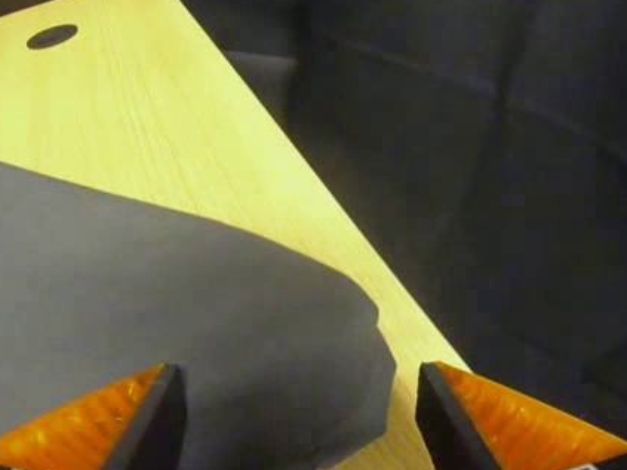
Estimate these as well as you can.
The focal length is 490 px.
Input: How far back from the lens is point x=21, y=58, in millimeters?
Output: Around 318mm.
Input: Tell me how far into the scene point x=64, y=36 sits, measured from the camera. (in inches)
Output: Around 13.2in.
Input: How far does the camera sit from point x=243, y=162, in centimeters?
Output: Around 21.0cm.
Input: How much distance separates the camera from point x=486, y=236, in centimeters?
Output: Around 53.6cm.
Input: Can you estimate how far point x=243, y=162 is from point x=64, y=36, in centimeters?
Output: Around 26.9cm.
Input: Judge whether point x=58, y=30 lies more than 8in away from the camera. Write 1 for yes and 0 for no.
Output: 1
